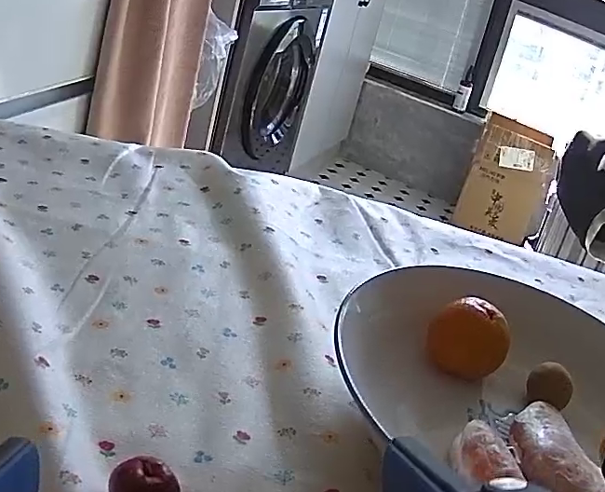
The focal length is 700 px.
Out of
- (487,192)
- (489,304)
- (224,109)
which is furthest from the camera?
(487,192)

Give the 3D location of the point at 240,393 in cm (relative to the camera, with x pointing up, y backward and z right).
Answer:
(-6.3, -29.3, -2.6)

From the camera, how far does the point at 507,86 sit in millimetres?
2724

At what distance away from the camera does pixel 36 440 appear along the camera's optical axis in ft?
0.734

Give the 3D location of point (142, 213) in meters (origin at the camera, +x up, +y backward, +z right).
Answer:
(0.020, -0.415, -0.097)

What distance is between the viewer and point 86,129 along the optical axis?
3.907 feet

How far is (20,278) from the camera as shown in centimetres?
30.6

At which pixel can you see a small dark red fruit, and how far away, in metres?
(144,491), 0.211 metres

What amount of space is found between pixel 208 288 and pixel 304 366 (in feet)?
0.248

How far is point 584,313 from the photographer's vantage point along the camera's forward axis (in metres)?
0.373

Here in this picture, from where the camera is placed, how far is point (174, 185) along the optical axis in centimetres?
46.9

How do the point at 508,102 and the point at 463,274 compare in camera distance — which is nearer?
the point at 463,274

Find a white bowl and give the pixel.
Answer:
(369, 352)

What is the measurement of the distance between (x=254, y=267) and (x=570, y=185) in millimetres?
981

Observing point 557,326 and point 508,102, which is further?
point 508,102

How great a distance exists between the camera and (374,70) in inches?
111.38

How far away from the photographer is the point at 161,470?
217mm

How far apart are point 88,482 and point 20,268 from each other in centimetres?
13.4

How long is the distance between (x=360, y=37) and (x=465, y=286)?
2287 millimetres
